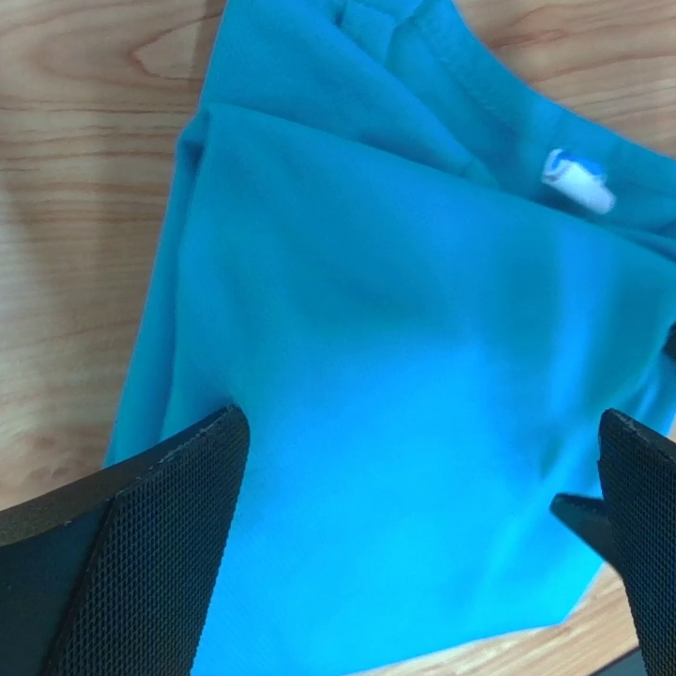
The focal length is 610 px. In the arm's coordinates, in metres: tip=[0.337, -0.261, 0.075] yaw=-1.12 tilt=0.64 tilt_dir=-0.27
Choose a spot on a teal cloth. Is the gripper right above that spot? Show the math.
Teal cloth: pixel (422, 315)
Spot straight below the gripper: (364, 359)
Error right in the picture ≈ 0.019 m
Error up in the picture ≈ 0.011 m
Picture right, in the arm's axes = (cos(yaw), sin(yaw)) = (cos(-1.12), sin(-1.12)) = (0.436, -0.900)
Picture up, in the arm's axes = (-sin(yaw), cos(yaw)) = (0.900, 0.436)
Move = error right * picture right + error up * picture up = 0.019 * (0.436, -0.900) + 0.011 * (0.900, 0.436) = (0.018, -0.012) m
Goal = tip + move = (0.337, -0.261) + (0.018, -0.012) = (0.355, -0.273) m
Distance to move = sqrt(0.018^2 + (-0.012)^2) = 0.022 m
Lined up (within 0.02 m)? 0.022 >= 0.02, so no
